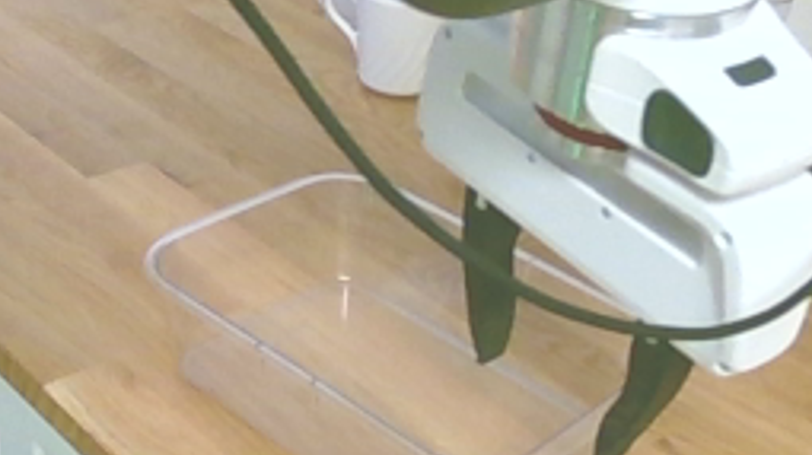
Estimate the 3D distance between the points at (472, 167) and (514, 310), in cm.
8.5
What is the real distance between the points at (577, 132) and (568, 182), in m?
0.034
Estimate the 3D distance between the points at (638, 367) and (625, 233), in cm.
6.1
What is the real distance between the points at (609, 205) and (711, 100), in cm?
7.3
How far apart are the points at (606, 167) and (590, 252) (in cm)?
3.7
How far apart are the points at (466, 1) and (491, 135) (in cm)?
16.6
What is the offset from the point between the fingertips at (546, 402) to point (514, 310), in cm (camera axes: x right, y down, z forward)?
-1.4, -4.5, 0.9
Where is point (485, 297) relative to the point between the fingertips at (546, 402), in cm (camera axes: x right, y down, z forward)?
-2.9, -4.9, -0.8
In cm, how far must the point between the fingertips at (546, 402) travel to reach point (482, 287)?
6.3
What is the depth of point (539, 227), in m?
0.521
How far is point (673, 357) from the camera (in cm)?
50.9
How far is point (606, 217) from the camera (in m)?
0.485
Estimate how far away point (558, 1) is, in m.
0.375
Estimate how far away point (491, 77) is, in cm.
51.3
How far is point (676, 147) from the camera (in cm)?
42.2
